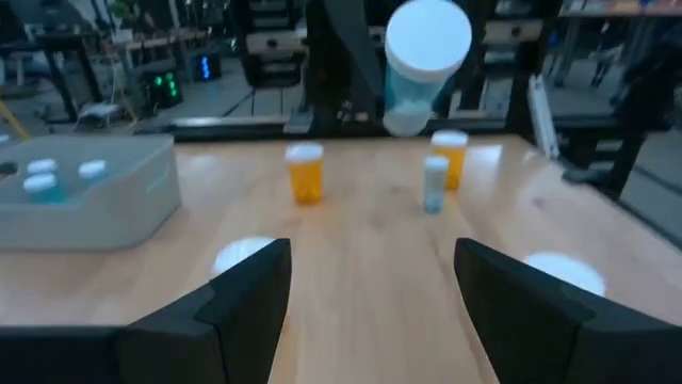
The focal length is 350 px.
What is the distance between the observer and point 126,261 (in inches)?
13.42

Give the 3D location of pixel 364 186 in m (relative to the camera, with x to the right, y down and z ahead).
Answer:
(0.029, -0.013, 0.474)

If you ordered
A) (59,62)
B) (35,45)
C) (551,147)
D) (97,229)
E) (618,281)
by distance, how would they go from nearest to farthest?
(618,281)
(97,229)
(551,147)
(35,45)
(59,62)

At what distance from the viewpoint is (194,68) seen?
203.88 inches

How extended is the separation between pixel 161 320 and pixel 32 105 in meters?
5.129

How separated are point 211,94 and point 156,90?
101.9cm

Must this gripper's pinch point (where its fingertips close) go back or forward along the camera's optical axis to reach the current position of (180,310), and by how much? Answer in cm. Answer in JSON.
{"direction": "back", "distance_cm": 4.6}

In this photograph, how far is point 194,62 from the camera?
5166 mm

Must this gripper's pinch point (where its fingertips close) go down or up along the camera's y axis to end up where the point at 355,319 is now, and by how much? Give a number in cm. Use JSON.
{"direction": "down", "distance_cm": 7.7}

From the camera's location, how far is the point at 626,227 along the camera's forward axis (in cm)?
36.3

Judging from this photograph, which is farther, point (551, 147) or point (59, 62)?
point (59, 62)

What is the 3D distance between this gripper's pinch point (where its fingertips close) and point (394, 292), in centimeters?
19.5

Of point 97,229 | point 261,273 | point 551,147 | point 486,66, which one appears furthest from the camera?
point 551,147

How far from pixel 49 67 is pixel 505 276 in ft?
15.238

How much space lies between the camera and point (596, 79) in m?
4.706

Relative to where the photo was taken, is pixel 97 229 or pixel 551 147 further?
pixel 551 147

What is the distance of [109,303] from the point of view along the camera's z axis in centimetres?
29.0

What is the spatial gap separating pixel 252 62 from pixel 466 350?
0.237 meters

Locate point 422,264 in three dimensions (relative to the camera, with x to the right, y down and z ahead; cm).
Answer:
(7.3, 6.4, 32.3)

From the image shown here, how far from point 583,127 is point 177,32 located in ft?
18.049

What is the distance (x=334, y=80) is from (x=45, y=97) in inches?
195.67

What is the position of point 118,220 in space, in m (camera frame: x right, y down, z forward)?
(-0.224, 0.024, 0.340)

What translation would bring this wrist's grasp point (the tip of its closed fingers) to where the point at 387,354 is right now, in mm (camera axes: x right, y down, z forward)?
(20, 91, 129)

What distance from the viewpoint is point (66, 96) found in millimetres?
3581

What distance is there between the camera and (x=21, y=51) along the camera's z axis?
325.1 cm

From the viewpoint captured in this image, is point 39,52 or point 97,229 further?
point 39,52

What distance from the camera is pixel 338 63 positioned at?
0.192 meters
